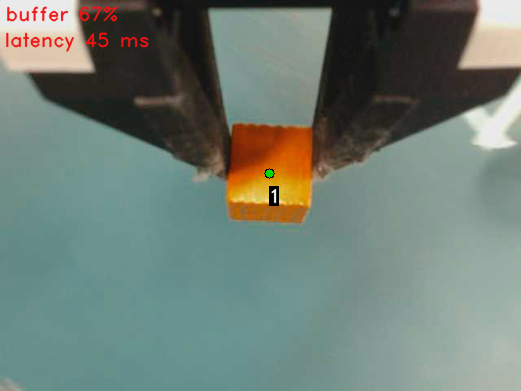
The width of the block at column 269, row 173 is 2.3 centimetres.
